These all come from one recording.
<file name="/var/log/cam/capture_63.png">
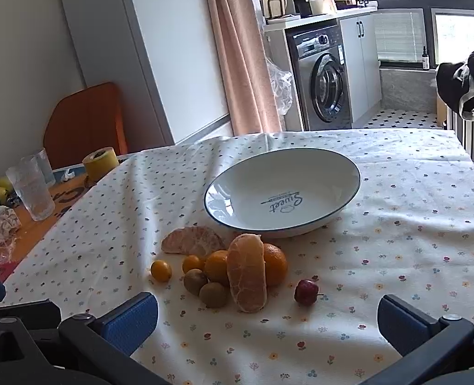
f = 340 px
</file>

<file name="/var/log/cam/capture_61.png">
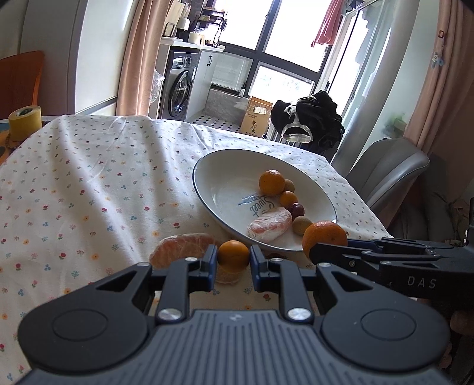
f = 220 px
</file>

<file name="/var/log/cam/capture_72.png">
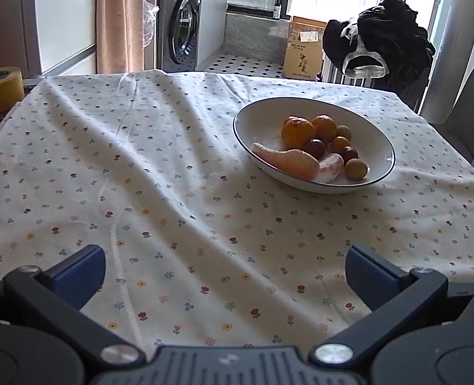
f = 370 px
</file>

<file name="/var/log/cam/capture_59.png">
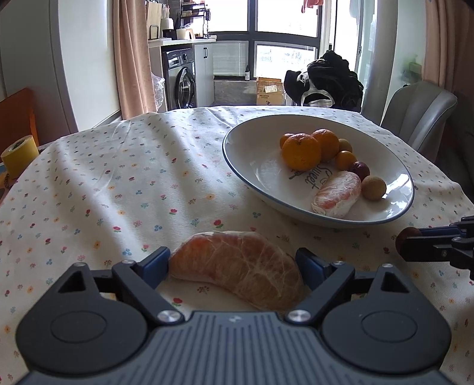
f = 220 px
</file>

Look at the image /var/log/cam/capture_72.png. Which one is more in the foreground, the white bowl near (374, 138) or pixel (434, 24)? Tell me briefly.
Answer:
Closer: the white bowl near (374, 138)
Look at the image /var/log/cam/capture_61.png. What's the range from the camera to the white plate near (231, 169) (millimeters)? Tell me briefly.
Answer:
Roughly 338 millimetres.
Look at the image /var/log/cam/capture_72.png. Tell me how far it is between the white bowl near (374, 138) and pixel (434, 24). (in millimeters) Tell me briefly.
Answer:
approx 1414 millimetres
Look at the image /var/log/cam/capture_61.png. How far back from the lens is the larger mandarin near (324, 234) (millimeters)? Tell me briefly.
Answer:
176 millimetres, roughly.
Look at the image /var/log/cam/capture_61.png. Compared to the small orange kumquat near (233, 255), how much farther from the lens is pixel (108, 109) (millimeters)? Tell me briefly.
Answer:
Approximately 809 millimetres.
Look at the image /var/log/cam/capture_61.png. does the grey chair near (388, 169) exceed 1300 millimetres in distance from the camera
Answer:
No.
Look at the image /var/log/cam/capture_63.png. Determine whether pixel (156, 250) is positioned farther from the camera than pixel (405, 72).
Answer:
No.
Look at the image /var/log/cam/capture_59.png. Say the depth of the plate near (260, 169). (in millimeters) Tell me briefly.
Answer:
About 234 millimetres from the camera.
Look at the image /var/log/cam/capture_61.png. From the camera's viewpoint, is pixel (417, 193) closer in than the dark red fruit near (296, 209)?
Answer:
No.
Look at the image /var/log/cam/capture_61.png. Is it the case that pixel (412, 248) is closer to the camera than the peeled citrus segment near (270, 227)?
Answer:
Yes.
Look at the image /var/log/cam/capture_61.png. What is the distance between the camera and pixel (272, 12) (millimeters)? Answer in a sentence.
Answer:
It's about 1933 millimetres away.
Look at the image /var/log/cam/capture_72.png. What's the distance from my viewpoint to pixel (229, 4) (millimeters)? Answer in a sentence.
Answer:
It's roughly 2756 millimetres from the lens.
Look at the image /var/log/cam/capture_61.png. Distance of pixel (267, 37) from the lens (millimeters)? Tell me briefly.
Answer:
Approximately 2152 millimetres.
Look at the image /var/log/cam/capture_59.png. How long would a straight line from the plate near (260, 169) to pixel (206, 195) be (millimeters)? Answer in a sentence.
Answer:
My estimate is 66 millimetres.
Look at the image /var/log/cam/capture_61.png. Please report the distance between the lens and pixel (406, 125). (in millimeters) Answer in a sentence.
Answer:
The depth is 1008 millimetres.
